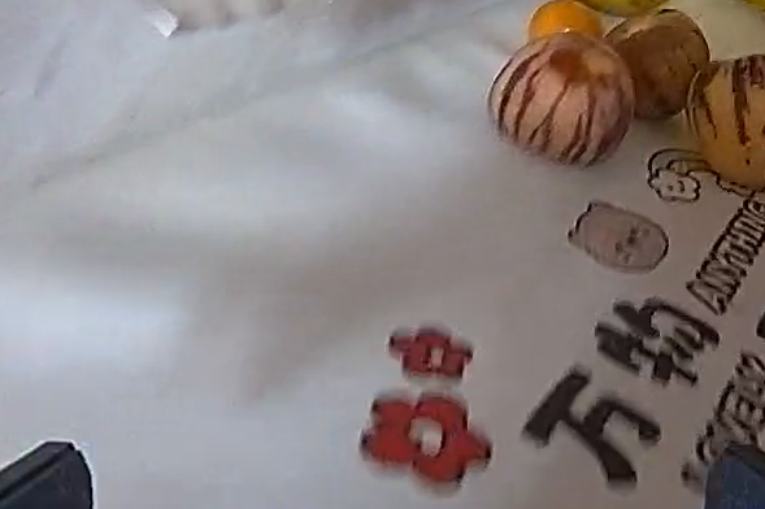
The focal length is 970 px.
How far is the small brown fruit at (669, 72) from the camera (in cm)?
40.0
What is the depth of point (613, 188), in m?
0.35
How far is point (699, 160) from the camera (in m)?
0.38
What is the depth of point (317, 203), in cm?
29.7
